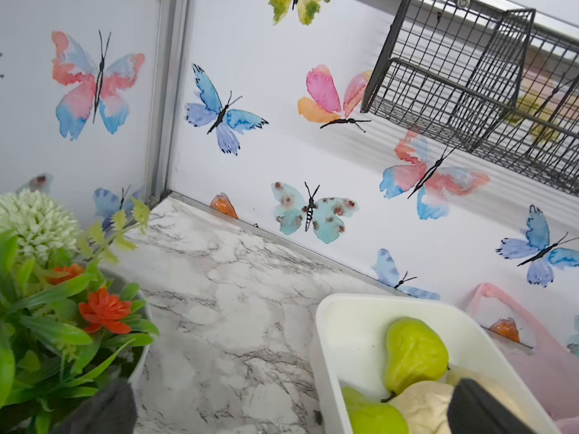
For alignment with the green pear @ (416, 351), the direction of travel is right.
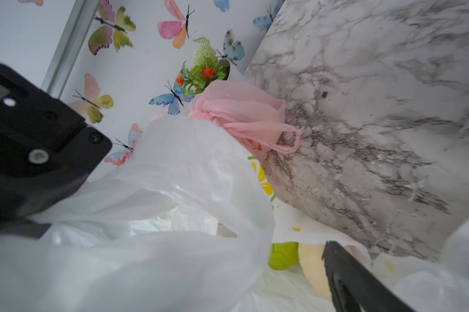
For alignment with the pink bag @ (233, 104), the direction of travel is left.
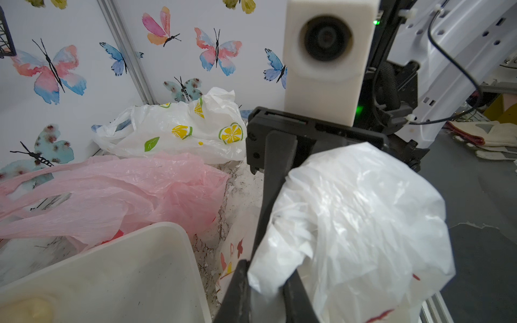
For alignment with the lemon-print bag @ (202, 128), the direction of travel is left.
